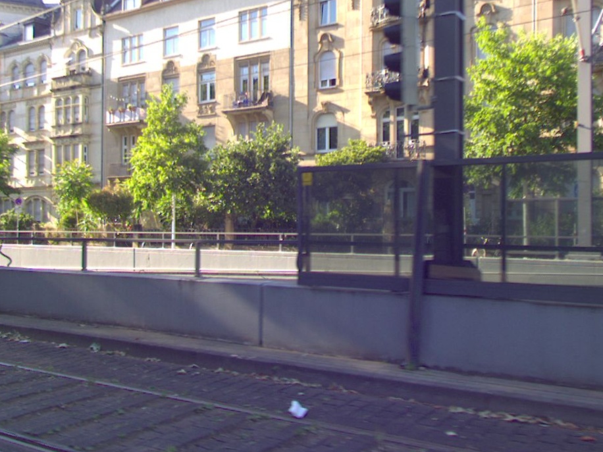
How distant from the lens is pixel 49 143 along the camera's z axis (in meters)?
49.9

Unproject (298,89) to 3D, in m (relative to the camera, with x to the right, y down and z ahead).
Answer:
(-0.23, -7.76, 38.19)

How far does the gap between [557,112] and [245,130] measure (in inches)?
870

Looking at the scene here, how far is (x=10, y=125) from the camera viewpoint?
52641 millimetres

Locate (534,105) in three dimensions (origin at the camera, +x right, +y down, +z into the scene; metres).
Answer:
(7.66, -3.90, 22.24)

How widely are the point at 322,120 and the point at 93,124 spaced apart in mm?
19012

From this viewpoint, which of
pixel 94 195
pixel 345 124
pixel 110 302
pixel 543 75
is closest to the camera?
pixel 110 302

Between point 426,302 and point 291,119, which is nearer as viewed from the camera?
point 426,302

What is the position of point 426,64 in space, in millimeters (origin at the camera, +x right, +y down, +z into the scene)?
(1056, -1342, 5664)

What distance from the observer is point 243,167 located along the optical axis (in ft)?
106

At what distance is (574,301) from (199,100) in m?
39.1

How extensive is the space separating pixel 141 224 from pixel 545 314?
41.2m

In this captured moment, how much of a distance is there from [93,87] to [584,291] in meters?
46.5

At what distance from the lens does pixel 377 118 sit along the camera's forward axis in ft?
117

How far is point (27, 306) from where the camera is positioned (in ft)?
29.6

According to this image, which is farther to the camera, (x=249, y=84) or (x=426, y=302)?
(x=249, y=84)

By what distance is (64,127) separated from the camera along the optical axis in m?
47.8

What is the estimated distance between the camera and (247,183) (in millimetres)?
31441

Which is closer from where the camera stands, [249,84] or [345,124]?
[345,124]

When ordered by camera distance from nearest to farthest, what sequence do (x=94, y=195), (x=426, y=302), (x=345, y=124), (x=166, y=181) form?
(x=426, y=302) < (x=166, y=181) < (x=345, y=124) < (x=94, y=195)

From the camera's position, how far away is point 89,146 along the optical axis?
47.3 metres

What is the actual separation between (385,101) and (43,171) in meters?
28.8

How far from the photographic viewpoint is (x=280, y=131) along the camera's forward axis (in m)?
38.8
